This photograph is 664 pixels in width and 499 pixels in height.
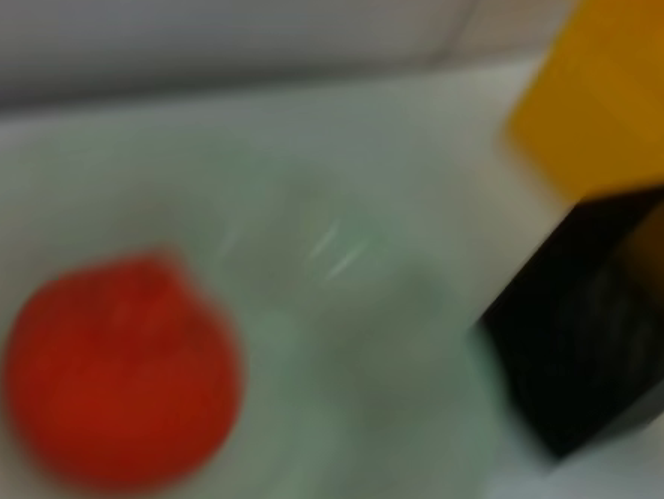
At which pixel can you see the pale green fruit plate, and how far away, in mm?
(414,406), 361 mm

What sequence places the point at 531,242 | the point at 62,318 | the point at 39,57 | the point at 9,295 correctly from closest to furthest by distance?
the point at 62,318
the point at 9,295
the point at 39,57
the point at 531,242

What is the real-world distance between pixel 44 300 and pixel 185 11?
0.637 ft

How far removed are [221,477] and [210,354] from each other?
0.196 feet

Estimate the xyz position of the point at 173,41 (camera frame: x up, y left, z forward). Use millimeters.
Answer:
(103, 78, 452)

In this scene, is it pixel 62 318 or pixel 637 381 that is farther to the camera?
pixel 637 381

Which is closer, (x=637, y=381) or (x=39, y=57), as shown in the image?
(x=637, y=381)

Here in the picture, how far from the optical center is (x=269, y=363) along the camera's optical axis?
0.371 meters

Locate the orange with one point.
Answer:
(117,370)

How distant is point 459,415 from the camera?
355mm

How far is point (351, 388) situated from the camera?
371 millimetres

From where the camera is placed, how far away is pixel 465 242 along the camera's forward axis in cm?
48.2

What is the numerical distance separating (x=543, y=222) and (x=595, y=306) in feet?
0.546

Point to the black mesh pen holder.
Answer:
(618, 333)

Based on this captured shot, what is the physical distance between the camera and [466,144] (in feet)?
1.785

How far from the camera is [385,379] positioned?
36.9 centimetres

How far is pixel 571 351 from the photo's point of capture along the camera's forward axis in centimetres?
37.3

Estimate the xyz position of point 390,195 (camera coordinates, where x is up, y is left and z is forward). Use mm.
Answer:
(29, -31, 485)

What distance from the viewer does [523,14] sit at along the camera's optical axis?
607mm

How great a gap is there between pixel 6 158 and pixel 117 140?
4.9cm
